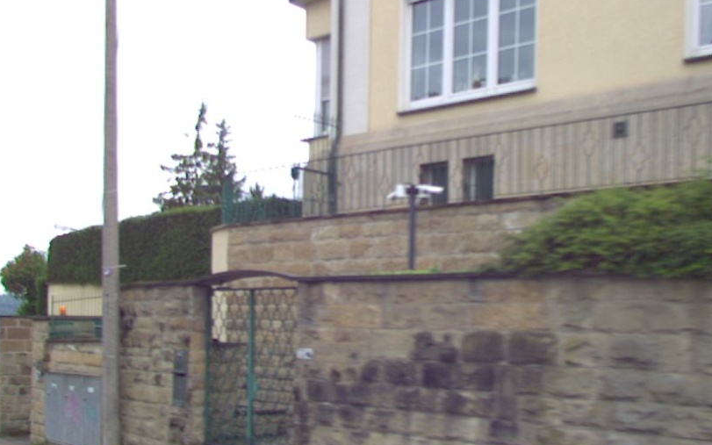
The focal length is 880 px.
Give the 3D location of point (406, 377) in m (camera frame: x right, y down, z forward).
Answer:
(0.56, 1.66, 9.49)

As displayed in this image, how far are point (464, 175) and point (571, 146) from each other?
80.0 inches

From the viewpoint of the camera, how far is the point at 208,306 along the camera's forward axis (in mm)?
12296

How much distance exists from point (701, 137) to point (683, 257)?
218 inches

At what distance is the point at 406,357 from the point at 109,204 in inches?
240

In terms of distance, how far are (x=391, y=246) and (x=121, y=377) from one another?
184 inches

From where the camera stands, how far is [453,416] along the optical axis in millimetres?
9020

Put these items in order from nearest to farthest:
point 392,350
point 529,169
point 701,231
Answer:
point 701,231 < point 392,350 < point 529,169

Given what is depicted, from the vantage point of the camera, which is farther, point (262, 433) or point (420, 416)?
point (262, 433)

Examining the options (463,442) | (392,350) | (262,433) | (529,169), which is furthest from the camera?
(529,169)

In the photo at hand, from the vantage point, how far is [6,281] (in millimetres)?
30854

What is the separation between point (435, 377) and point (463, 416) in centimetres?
53

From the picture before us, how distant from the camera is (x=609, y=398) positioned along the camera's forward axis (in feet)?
26.0

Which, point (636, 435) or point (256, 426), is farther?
point (256, 426)

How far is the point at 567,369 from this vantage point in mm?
8199

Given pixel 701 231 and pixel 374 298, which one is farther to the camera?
pixel 374 298

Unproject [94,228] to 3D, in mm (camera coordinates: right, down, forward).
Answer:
(-7816, 208, 26437)

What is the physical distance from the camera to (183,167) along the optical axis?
146 ft

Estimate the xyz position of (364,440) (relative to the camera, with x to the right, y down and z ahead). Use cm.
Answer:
(10, 241, 976)

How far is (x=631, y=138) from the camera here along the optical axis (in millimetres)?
13113

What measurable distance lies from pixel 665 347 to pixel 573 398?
1.01 metres

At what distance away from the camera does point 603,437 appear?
789 cm

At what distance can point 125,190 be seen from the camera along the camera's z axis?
1355cm
